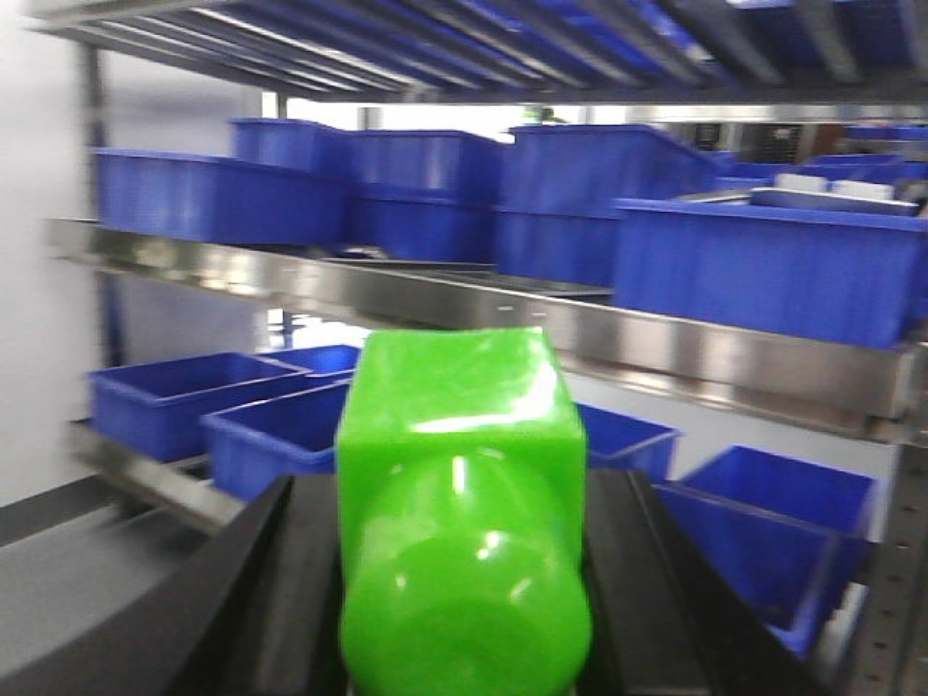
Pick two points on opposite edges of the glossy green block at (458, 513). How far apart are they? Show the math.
True size ≈ 3.2 cm
Edges: (338, 516), (585, 510)
Size in pixels = sqrt((585 - 338)^2 + (516 - 510)^2) = 247 px
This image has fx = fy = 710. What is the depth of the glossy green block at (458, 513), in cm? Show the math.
Depth = focal length * true size / size in pixels = 710 * 3.2 / 247 = 9.2 cm
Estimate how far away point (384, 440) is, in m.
0.092
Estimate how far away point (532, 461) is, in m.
0.092
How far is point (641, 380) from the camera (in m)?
0.997
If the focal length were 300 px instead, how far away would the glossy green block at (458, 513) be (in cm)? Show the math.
Depth = focal length * true size / size in pixels = 300 * 3.2 / 247 = 3.9 cm
